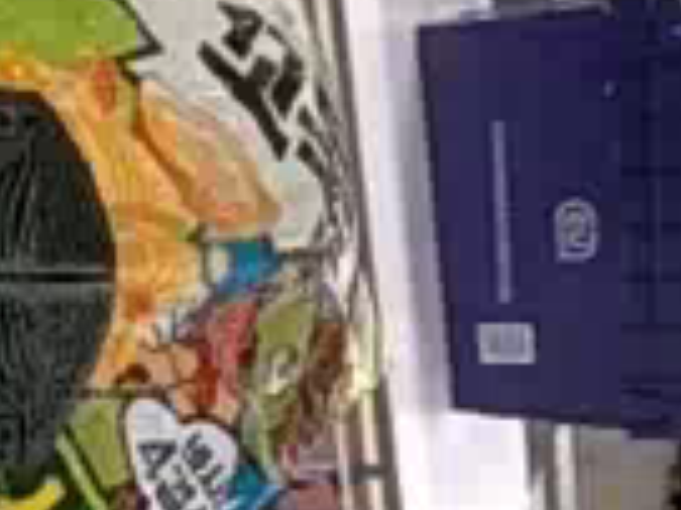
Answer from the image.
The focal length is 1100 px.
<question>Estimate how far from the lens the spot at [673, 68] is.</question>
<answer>About 118 centimetres.</answer>
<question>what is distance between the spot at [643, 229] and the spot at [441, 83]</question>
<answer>About 30 centimetres.</answer>
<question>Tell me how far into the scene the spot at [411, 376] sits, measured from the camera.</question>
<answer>About 129 centimetres.</answer>
